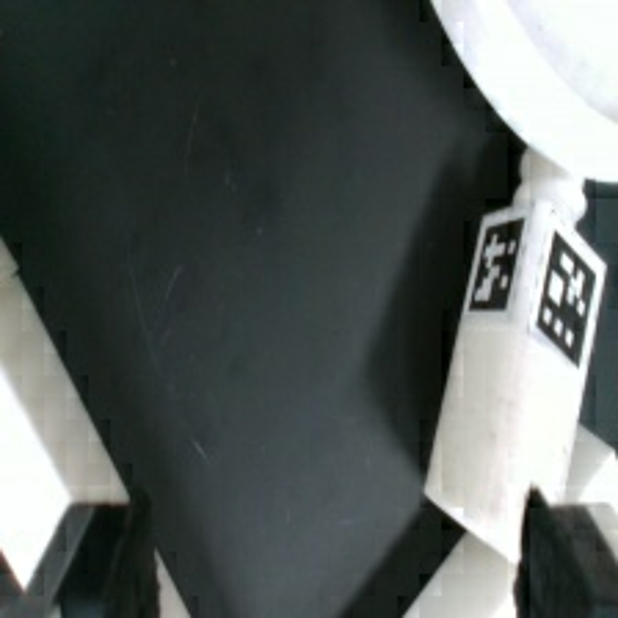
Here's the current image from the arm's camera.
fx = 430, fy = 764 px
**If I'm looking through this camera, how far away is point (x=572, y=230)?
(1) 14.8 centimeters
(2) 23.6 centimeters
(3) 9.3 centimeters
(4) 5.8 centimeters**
1

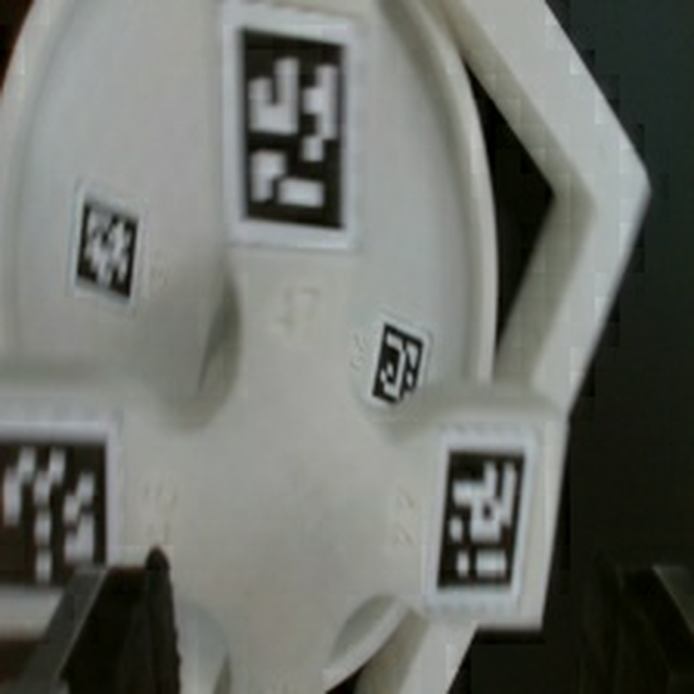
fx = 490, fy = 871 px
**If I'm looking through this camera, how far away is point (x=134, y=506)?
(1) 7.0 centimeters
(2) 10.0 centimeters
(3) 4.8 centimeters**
2

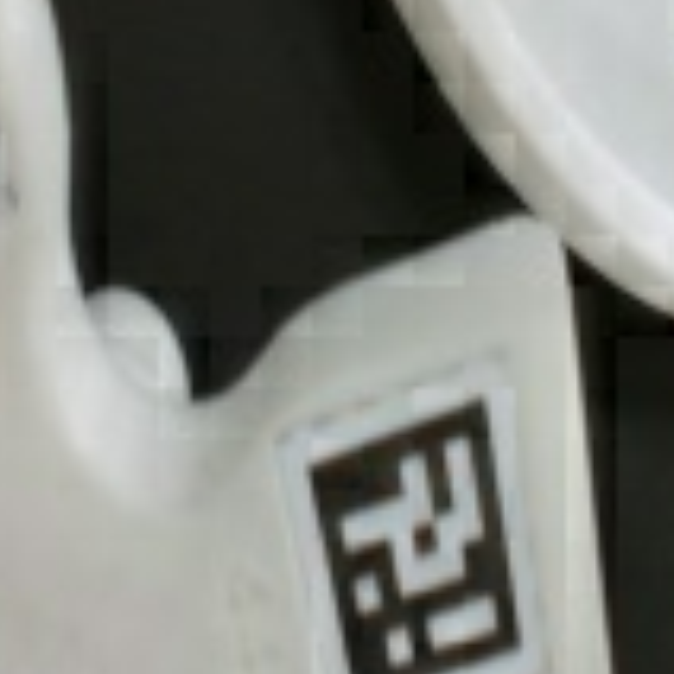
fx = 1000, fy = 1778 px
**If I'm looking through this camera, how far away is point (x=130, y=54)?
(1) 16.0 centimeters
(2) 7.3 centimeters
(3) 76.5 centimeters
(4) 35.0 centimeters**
1

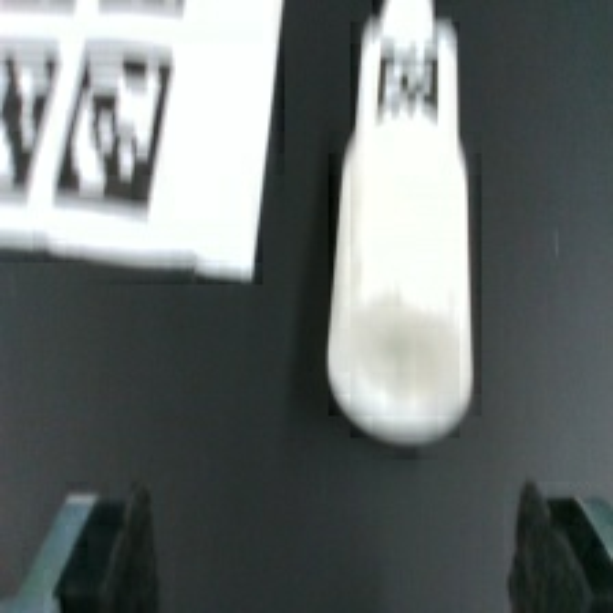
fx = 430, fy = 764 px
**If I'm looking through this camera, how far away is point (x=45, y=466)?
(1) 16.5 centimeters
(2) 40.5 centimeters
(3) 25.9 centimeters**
1

